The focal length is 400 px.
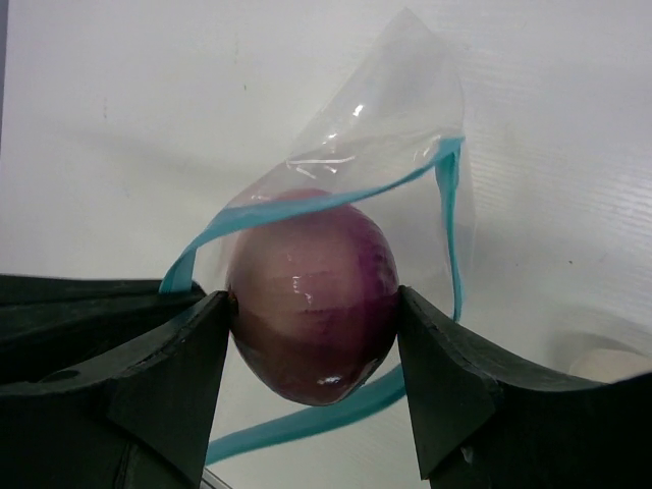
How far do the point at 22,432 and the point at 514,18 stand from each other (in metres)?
0.268

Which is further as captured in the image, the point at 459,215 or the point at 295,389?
the point at 459,215

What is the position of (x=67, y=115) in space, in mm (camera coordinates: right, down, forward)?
(-283, -143, 433)

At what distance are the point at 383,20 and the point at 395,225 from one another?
13.2 cm

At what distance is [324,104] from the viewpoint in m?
0.282

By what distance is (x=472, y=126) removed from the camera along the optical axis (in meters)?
0.236

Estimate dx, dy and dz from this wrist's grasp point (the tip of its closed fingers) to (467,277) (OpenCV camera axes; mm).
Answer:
(89, -1, 94)

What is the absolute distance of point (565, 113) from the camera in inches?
8.35

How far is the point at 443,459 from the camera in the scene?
0.090 meters

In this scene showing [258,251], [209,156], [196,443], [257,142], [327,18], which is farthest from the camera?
[209,156]

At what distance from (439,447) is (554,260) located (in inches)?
6.48

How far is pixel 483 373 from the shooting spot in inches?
2.84

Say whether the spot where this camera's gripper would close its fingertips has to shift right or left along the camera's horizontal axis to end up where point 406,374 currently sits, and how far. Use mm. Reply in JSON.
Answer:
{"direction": "right", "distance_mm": 31}

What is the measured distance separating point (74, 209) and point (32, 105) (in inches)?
5.73

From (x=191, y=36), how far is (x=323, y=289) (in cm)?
31.4

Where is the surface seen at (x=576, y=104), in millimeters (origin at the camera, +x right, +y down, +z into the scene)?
(131, -75, 210)

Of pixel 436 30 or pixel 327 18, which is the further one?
pixel 327 18

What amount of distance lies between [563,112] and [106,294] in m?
0.231

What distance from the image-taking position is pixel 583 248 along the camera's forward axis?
0.213 m

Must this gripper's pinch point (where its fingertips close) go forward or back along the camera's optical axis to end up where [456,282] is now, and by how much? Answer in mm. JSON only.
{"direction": "forward", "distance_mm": 93}

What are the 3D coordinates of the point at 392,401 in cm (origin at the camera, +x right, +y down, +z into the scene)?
(4.4, 10.4, 27.1)

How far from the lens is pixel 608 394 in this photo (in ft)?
0.135

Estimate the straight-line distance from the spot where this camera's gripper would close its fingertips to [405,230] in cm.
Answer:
12.7

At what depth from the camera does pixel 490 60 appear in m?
0.228

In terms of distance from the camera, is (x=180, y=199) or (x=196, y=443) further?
(x=180, y=199)

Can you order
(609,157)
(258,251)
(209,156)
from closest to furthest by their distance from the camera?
(258,251) < (609,157) < (209,156)

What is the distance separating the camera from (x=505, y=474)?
2.53 inches
